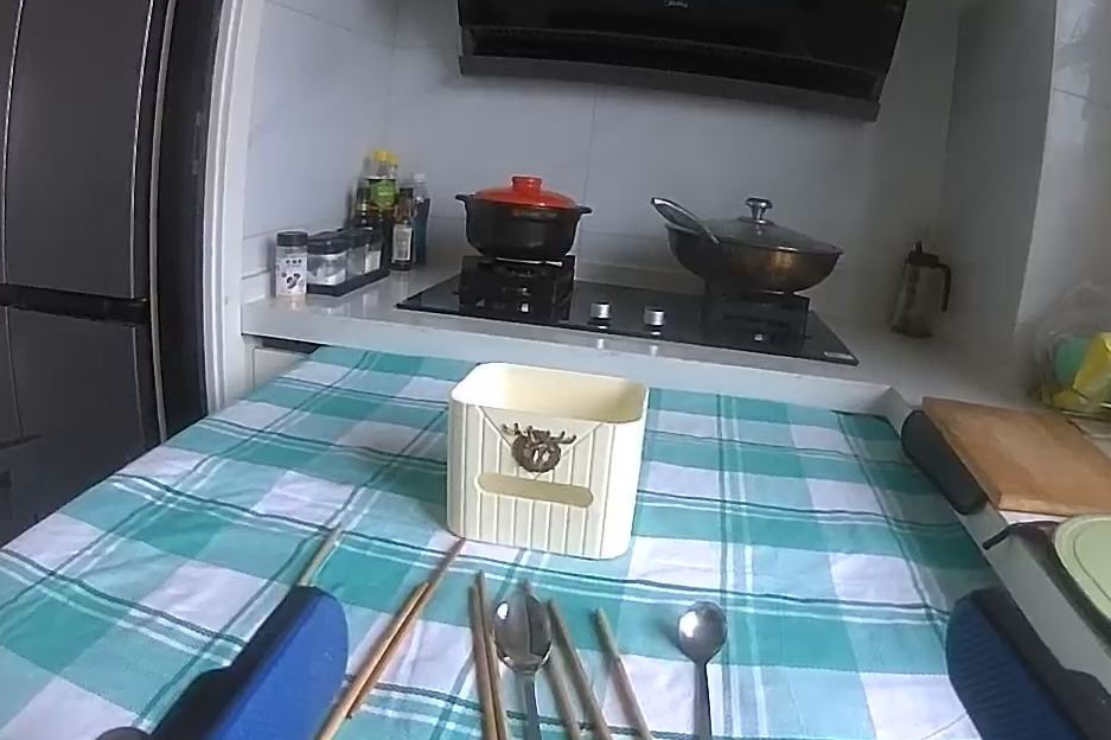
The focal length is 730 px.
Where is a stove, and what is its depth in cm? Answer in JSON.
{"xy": [547, 295], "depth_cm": 127.8}
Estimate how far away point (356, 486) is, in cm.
66.3
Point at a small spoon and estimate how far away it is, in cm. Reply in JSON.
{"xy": [704, 627], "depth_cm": 49.8}
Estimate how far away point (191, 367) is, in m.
1.022
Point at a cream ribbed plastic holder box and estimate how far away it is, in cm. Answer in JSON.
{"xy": [547, 451], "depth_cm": 57.7}
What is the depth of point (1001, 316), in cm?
113.9
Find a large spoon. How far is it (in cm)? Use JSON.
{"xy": [521, 617], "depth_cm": 48.0}
